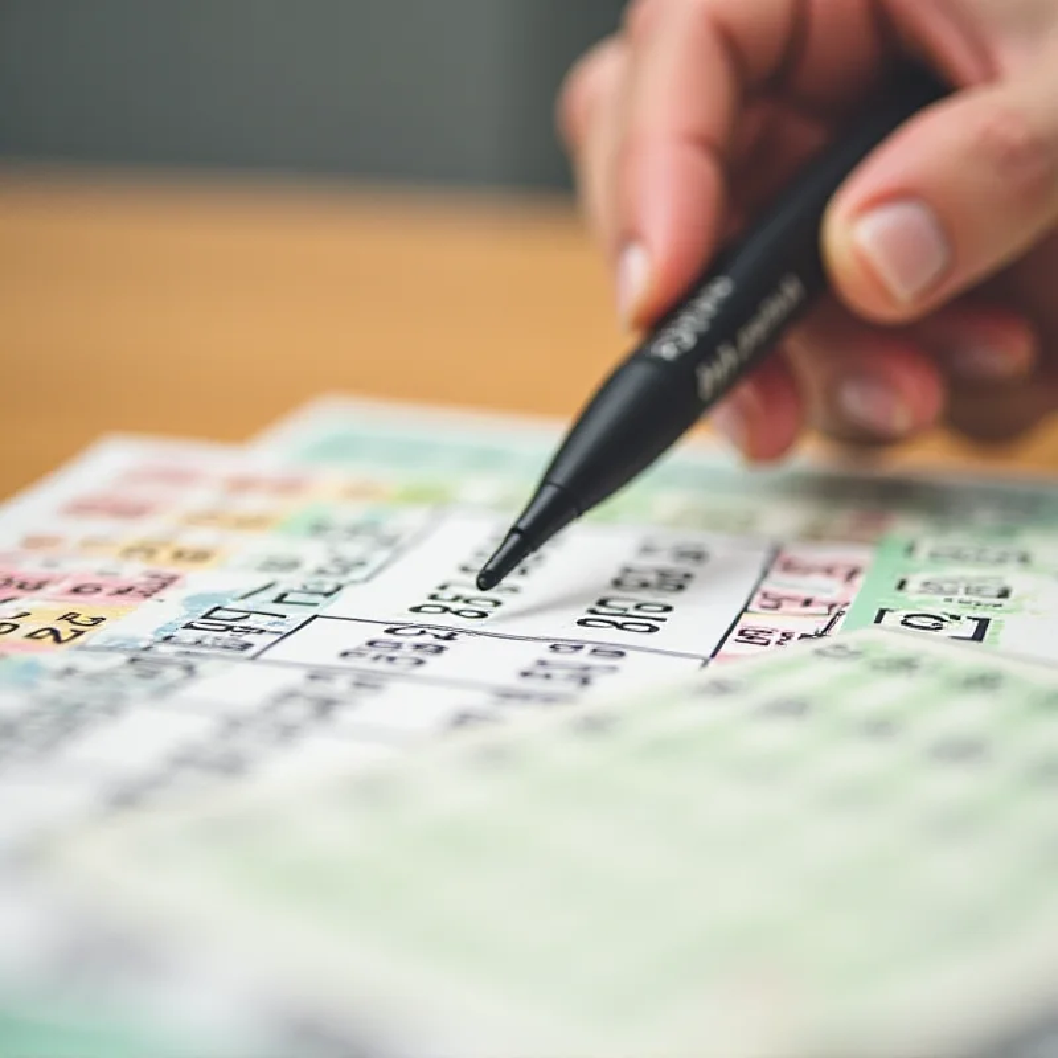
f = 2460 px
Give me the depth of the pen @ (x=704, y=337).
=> about 319mm
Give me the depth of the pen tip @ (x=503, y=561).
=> about 284mm
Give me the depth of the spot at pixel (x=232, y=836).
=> about 218mm
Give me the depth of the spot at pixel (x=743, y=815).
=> about 225mm
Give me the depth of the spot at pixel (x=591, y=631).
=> about 272mm
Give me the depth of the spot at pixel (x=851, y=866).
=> about 218mm
